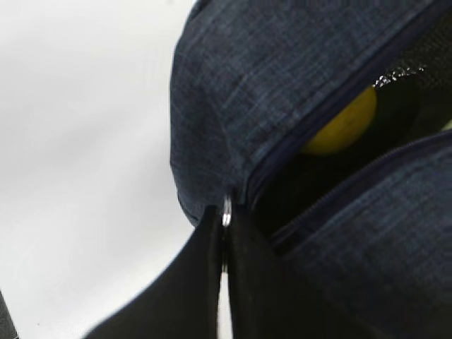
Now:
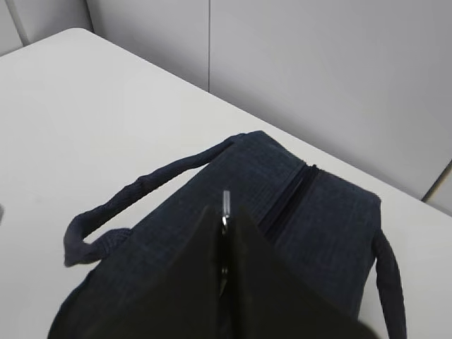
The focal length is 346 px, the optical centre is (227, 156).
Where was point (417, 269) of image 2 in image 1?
out of view
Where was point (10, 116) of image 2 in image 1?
out of view
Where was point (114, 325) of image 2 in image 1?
on the gripper
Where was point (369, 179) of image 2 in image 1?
out of view
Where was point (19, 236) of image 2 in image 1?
[149, 37]
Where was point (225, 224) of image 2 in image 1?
on the gripper
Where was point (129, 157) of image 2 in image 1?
out of view
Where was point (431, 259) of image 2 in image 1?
out of view
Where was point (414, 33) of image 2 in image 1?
out of view
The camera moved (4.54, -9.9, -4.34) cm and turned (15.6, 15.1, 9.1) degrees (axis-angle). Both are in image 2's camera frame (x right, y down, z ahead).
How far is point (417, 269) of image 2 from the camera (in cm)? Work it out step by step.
In image 1: out of view, so can't triangulate
Depth by eye ≈ 39.5 cm
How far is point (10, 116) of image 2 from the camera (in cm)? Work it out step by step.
In image 1: out of view, so can't triangulate
Depth by eye ≈ 56.4 cm
